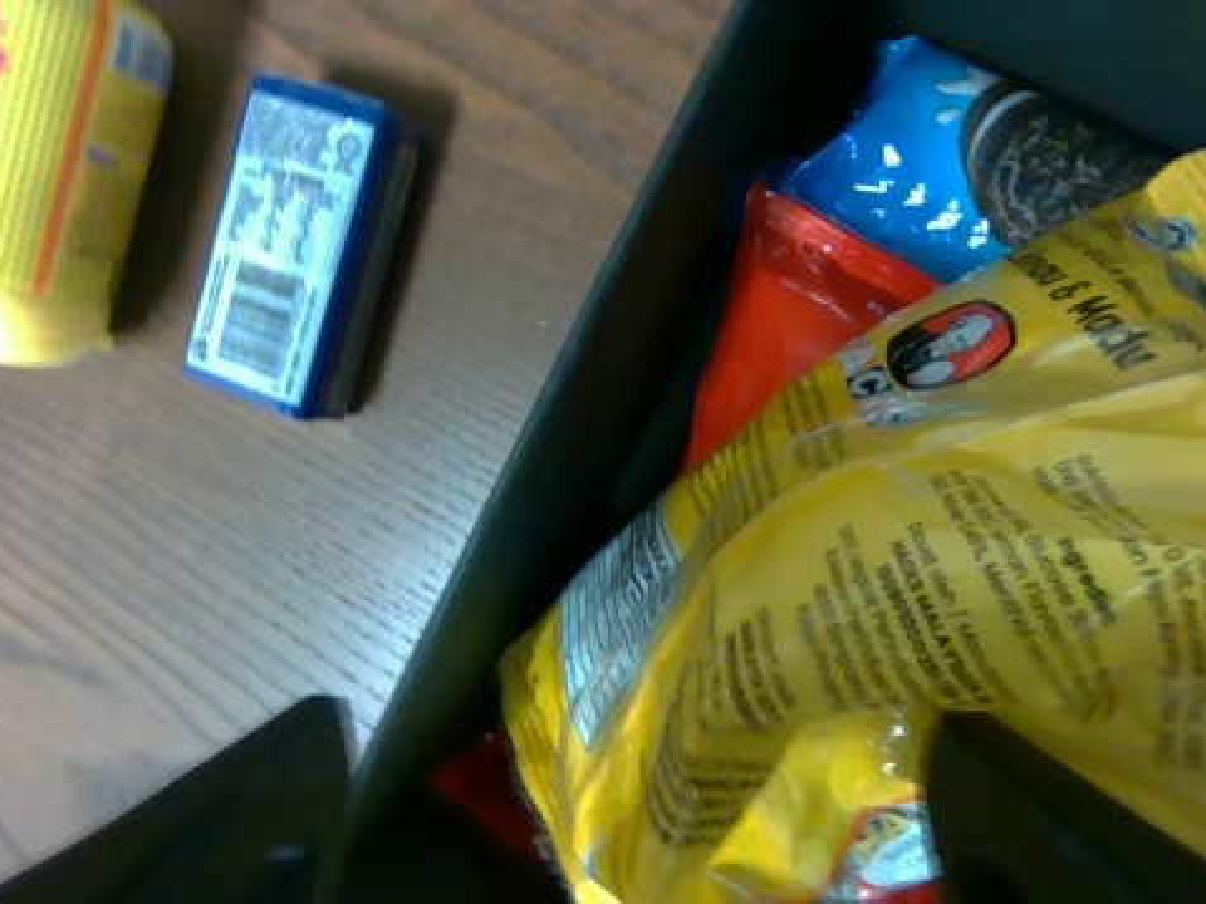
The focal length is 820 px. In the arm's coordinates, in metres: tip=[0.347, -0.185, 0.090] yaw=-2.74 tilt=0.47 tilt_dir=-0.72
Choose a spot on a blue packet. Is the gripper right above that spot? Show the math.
Blue packet: pixel (968, 161)
Going straight down, the gripper lands at: (633, 724)
Gap right in the picture: about 0.045 m
Gap up in the picture: about 0.081 m
Picture right, in the arm's axes = (cos(yaw), sin(yaw)) = (cos(-2.74), sin(-2.74)) = (-0.920, -0.391)
Picture up, in the arm's axes = (-sin(yaw), cos(yaw)) = (0.391, -0.920)
Move = gap right * picture right + gap up * picture up = 0.045 * (-0.920, -0.391) + 0.081 * (0.391, -0.920) = (-0.010, -0.092) m
Target = tip + move = (0.347, -0.185) + (-0.010, -0.092) = (0.337, -0.277) m
Length of the move = sqrt((-0.010)^2 + (-0.092)^2) = 0.093 m
Lined up (within 0.02 m)? 0.093 >= 0.02, so no
